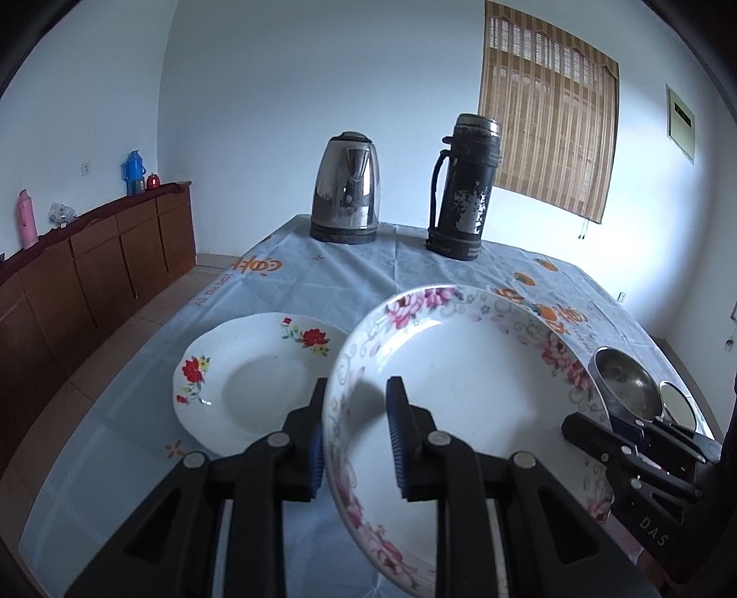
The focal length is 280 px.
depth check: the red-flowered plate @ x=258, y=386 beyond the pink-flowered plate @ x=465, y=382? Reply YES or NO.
YES
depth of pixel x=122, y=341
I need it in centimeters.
About 131.3 cm.
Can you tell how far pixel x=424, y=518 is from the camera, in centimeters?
Depth: 9.7 cm.
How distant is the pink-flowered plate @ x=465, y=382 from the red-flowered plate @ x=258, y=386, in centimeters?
About 18.4 cm apart.
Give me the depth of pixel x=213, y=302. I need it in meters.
About 0.359 m.
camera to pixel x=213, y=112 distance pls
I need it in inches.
I'd estimate 59.9 in.
